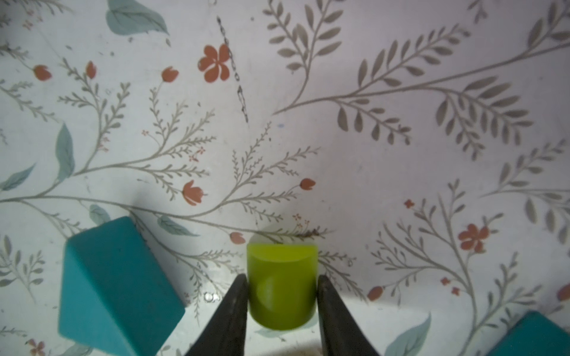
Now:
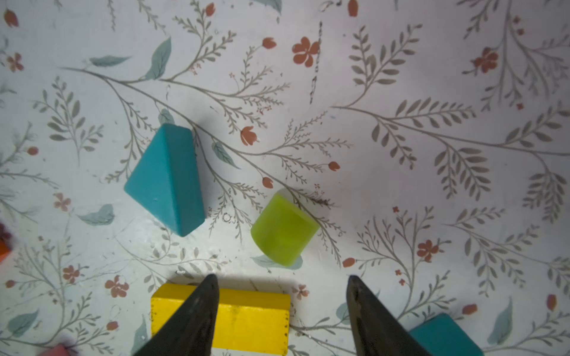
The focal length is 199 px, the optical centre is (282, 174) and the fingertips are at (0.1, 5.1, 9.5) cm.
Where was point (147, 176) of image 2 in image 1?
[76, 307]
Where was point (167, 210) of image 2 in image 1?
[116, 340]
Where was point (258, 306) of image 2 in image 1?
out of view
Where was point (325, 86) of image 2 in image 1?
[256, 92]
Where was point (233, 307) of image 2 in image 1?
out of view
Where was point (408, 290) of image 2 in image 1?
[468, 298]
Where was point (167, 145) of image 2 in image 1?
[85, 259]
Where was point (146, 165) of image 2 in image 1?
[70, 293]
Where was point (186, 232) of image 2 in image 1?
[159, 344]
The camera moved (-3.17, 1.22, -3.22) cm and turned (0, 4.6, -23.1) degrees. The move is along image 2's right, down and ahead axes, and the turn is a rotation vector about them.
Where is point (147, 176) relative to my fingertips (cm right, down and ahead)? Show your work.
Same point in image 1: (76, 307)
Lens distortion: small
Corrected for the turn = (76, 307) rotated by (0, -4.6, 23.1) degrees = (-1, 216)
Shift in x = -1 − 147 = -148 px
Pixels from centre = -1 − 282 = -283 px
Depth = (focal length × move right − pixels from centre × move ahead) / shift = (199 × (-3.17) − (-283) × (-3.22)) / (-148) = (-630.83 − 911.26) / (-148) = -1542.09 / (-148) = 10.4 cm
Right of the camera = (x − centre x) × depth / focal length = (147 − 282) × 10.4 / 199 = -7.1 cm
Down from the camera = (y − centre y) × depth / focal length = (176 − 174) × 10.4 / 199 = 0.1 cm
Offset = (right, down, depth) − fingertips = (-7.1, 0.1, 10.4) − (0.1, 5.1, 9.5) = (-7.2, -5.0, 0.9) cm
If I closed now, would that point be between the fingertips? no
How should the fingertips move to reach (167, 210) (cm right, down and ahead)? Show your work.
Same point in image 1: (116, 340)
Lens distortion: small
Corrected for the turn = (116, 340) rotated by (0, -4.6, 23.1) degrees = (29, 266)
Shift in x = 29 − 167 = -138 px
Pixels from centre = 29 − 282 = -253 px
Depth = (focal length × move right − pixels from centre × move ahead) / shift = (199 × (-3.17) − (-253) × (-3.22)) / (-138) = (-630.83 − 814.66) / (-138) = -1445.49 / (-138) = 10.5 cm
Right of the camera = (x − centre x) × depth / focal length = (167 − 282) × 10.5 / 199 = -6.1 cm
Down from the camera = (y − centre y) × depth / focal length = (210 − 174) × 10.5 / 199 = 1.9 cm
Offset = (right, down, depth) − fingertips = (-6.1, 1.9, 10.5) − (0.1, 5.1, 9.5) = (-6.2, -3.2, 1.0) cm
If I closed now, would that point be between the fingertips? no
